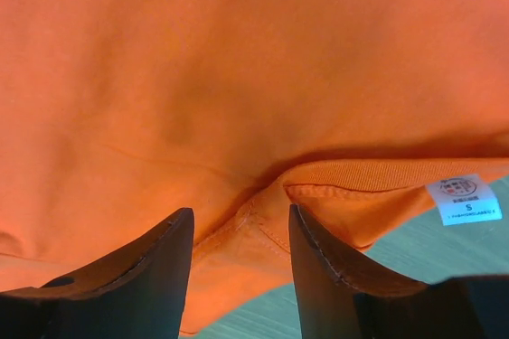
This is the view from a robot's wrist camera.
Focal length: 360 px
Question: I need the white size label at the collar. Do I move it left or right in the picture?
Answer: left

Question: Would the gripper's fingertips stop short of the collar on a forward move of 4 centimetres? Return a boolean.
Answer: false

